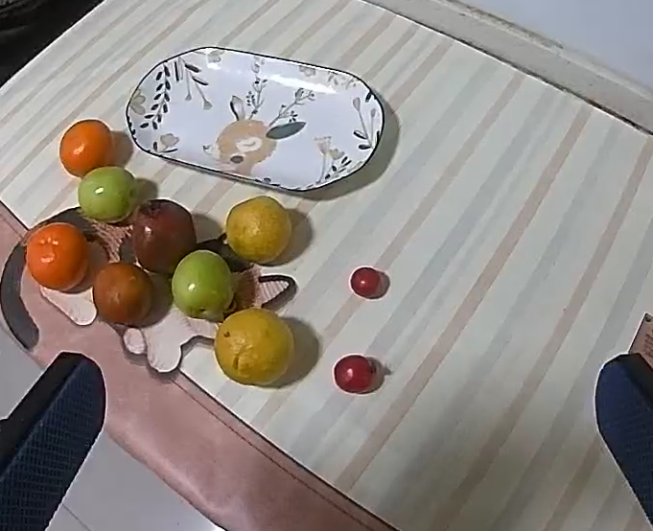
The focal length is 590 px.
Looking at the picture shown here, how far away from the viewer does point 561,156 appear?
22.66 inches

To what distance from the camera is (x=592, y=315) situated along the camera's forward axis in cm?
49.8

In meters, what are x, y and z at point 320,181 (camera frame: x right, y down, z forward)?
(-0.006, -0.079, 0.561)

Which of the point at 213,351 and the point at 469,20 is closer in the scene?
the point at 213,351

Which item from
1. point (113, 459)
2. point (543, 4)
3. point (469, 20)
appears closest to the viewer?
point (543, 4)

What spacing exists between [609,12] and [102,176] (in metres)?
0.531

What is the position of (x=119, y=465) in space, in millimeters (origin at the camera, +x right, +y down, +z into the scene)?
(-466, 461, 1237)

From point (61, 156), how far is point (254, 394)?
1.057 feet

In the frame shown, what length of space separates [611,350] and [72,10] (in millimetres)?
803

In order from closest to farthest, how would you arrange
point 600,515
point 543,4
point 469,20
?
point 600,515, point 543,4, point 469,20

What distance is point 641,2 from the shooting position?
47.2 centimetres

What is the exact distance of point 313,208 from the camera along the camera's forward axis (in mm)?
569

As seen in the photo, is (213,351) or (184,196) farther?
(184,196)

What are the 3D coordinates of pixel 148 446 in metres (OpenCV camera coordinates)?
(-0.152, 0.158, 0.478)

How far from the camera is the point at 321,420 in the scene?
1.574 feet

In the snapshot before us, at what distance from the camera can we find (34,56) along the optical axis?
704 mm

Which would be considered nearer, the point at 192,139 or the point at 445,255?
the point at 445,255

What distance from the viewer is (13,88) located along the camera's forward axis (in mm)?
680

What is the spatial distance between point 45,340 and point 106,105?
0.952ft

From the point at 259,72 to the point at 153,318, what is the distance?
0.967 ft

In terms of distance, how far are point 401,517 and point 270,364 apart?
160 mm

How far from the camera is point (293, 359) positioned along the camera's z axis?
50.5 cm

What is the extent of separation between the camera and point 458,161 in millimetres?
582
